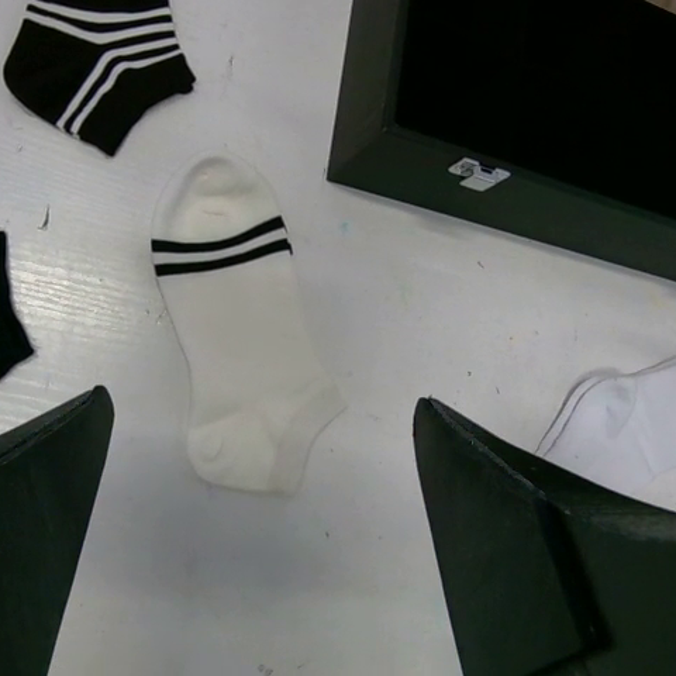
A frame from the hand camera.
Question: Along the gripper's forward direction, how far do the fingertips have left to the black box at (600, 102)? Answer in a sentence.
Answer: Depth-wise, along the approach, the black box at (600, 102) lies in front of the fingers by 282 mm.

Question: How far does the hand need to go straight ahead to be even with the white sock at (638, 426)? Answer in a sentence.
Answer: The fingertips would draw level with the white sock at (638, 426) after a forward move of 138 mm.

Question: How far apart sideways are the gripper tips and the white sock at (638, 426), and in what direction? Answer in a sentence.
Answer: The arm's lateral step to align the jaws with the white sock at (638, 426) is 275 mm right.

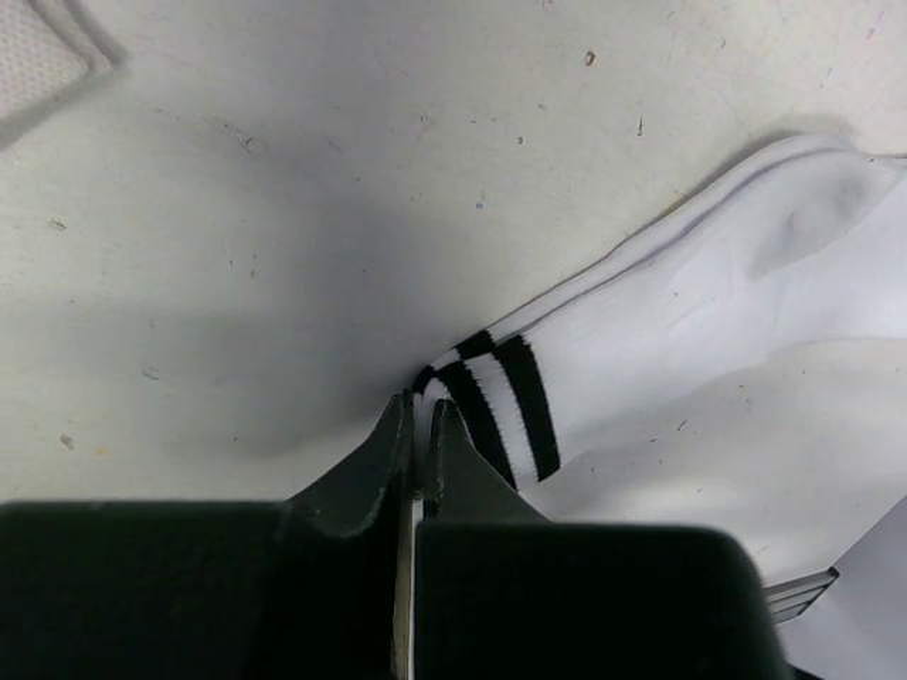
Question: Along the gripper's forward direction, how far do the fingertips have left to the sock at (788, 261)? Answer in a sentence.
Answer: Depth-wise, along the approach, the sock at (788, 261) lies in front of the fingers by 67 mm.

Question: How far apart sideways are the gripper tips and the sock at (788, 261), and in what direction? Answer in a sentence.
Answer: The arm's lateral step to align the jaws with the sock at (788, 261) is 124 mm right.

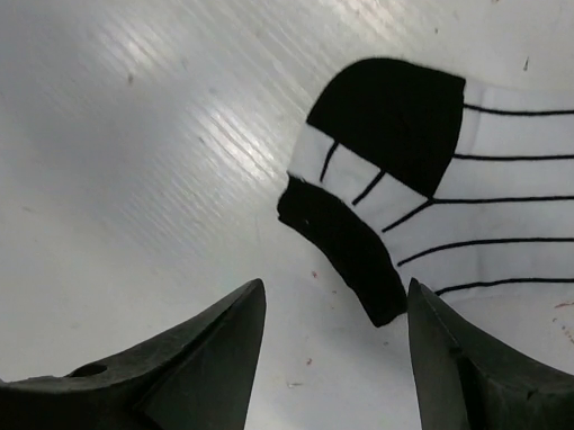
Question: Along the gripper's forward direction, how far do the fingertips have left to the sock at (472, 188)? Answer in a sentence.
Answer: Depth-wise, along the approach, the sock at (472, 188) lies in front of the fingers by 46 mm.

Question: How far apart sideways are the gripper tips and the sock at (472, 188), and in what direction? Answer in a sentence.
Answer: The arm's lateral step to align the jaws with the sock at (472, 188) is 53 mm right.

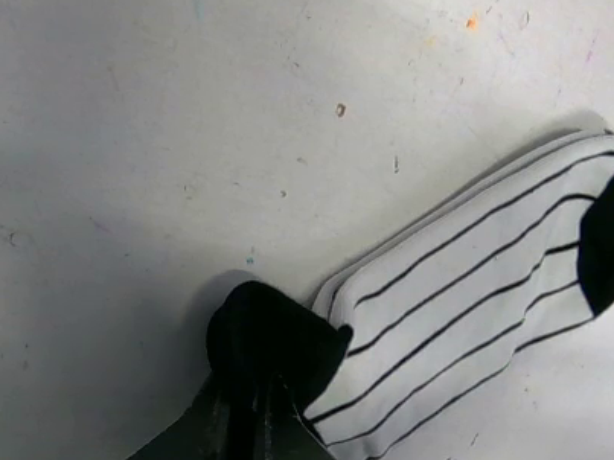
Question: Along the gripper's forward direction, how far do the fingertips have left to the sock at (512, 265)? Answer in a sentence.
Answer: Depth-wise, along the approach, the sock at (512, 265) lies in front of the fingers by 53 mm.

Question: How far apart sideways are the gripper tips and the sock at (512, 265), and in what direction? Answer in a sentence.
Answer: The arm's lateral step to align the jaws with the sock at (512, 265) is 81 mm right.

